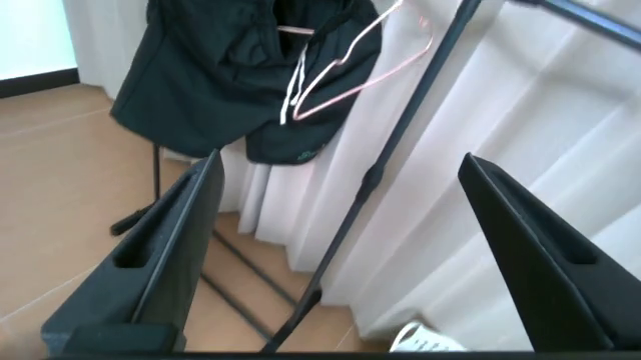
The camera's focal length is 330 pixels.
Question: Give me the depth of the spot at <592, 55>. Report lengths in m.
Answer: 0.517 m

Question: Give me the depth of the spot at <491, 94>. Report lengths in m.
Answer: 0.637 m

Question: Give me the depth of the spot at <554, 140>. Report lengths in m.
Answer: 0.617 m

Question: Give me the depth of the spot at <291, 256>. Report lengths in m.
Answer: 1.323 m

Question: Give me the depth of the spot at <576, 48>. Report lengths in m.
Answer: 0.522 m

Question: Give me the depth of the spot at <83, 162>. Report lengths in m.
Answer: 1.355 m

